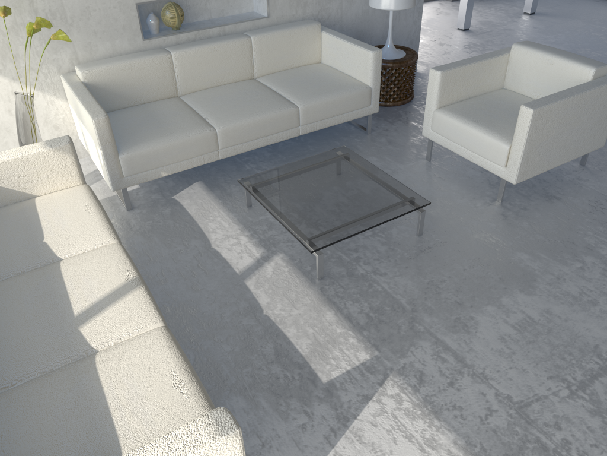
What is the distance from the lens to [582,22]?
232 inches

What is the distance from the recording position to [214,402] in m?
1.98

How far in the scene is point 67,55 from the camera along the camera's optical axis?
3.23 meters

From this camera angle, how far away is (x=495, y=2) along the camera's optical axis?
6.72 metres

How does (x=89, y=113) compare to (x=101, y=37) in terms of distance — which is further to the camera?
(x=101, y=37)

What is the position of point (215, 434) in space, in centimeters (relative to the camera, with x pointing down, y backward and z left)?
(48, -122, 20)

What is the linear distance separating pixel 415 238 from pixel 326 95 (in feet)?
3.91

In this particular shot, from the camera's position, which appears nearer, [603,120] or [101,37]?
[603,120]

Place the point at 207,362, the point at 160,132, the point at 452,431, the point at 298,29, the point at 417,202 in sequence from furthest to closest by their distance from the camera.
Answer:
the point at 298,29 → the point at 160,132 → the point at 417,202 → the point at 207,362 → the point at 452,431

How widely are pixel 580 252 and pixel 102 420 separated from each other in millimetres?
2308

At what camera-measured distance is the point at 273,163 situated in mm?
3461

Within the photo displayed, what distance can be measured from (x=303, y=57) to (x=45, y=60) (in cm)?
171

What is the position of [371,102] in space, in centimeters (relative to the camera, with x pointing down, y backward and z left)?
(-86, -362, -47)

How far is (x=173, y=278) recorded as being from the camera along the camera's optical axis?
2.56 metres

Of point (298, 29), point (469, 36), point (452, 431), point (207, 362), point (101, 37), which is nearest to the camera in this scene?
point (452, 431)

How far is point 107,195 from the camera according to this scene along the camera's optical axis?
3.20m

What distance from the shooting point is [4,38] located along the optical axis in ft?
9.87

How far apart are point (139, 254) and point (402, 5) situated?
2540mm

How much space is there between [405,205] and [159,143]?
1396 millimetres

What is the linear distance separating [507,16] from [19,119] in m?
5.48

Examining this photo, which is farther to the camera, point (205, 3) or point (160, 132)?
point (205, 3)

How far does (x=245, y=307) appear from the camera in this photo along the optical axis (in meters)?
2.39

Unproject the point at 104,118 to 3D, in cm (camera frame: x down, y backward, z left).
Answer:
(-56, -271, 102)
